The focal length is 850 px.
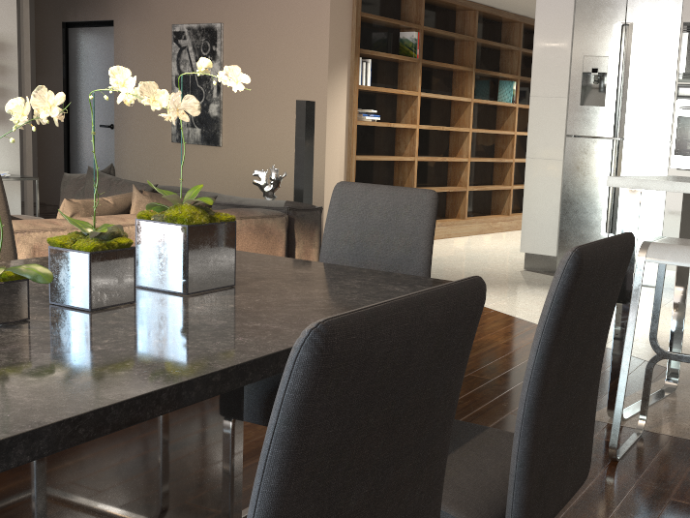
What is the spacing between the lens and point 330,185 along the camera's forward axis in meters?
7.74

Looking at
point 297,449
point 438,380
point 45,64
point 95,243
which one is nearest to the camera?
point 297,449

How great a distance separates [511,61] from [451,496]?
883 centimetres

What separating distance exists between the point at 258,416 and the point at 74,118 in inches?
349

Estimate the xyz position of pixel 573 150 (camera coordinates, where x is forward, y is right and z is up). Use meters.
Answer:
(6.80, 1.86, 0.89)

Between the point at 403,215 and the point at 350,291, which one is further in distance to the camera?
the point at 403,215

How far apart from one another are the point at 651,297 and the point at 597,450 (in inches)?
131

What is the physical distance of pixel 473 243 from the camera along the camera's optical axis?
8757 mm

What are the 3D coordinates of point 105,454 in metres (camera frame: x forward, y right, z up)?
(1.80, -0.47, -0.39)

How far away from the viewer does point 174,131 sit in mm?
9035

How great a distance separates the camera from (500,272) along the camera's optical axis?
6983 mm

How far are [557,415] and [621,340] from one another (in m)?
1.97

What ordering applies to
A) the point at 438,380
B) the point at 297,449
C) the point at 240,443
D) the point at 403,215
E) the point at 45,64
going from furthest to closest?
the point at 45,64
the point at 403,215
the point at 240,443
the point at 438,380
the point at 297,449

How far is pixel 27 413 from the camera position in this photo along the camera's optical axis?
3.75 feet

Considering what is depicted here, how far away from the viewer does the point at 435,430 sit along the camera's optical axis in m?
1.04

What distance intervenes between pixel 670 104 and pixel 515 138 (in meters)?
3.55

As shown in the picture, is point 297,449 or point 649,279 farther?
point 649,279

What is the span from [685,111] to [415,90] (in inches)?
116

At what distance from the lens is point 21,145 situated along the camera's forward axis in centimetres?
831

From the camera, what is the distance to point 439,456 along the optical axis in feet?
3.55

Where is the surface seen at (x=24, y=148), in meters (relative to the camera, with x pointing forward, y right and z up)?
(8.33, -2.85, 1.00)

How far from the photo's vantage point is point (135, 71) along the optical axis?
31.0 ft

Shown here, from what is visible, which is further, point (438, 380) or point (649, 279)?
point (649, 279)
